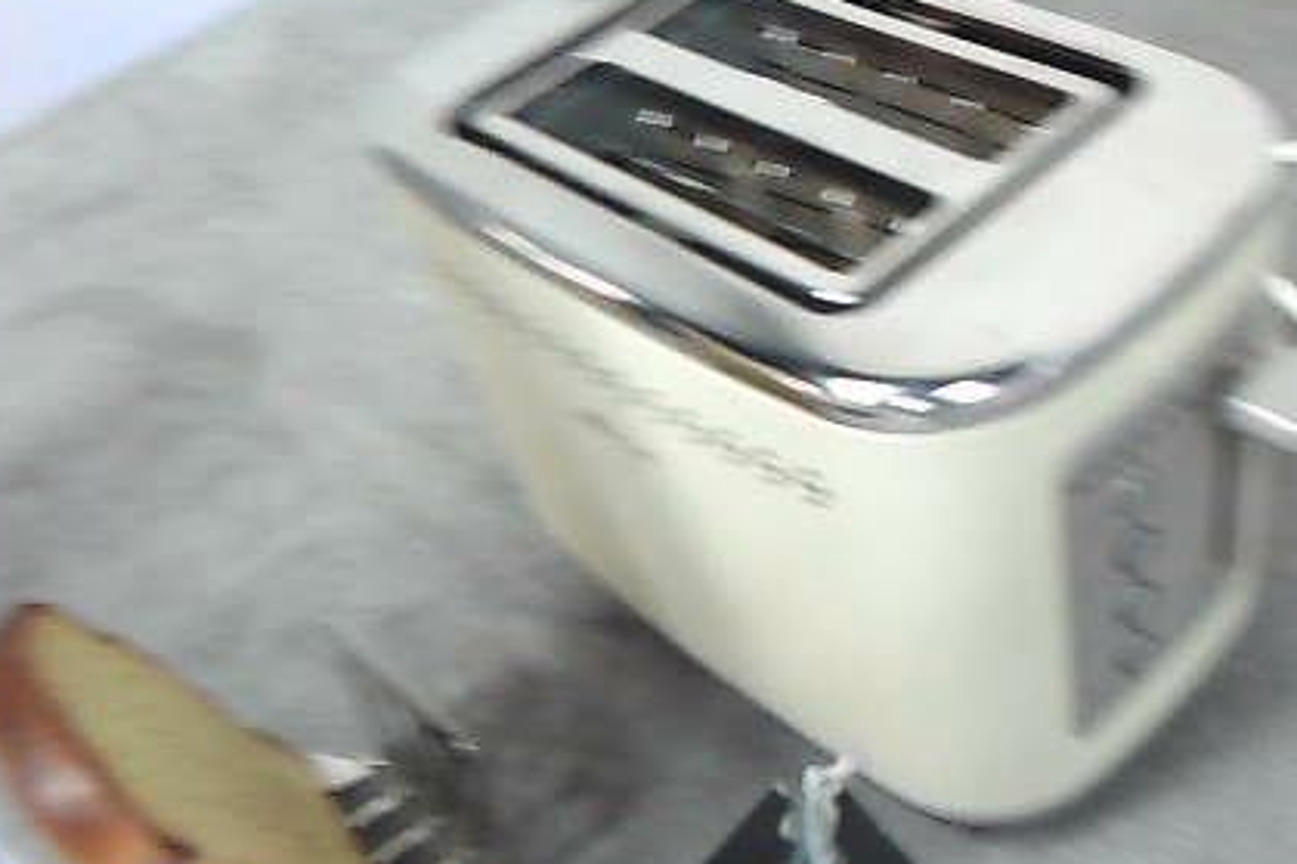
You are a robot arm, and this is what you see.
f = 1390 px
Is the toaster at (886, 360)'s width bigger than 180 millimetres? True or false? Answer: True
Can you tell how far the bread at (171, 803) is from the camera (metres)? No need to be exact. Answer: 0.33 metres
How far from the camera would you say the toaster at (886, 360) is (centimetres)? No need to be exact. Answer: 30 centimetres
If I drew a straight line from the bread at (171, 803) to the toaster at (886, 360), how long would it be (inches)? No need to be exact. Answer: 8 inches
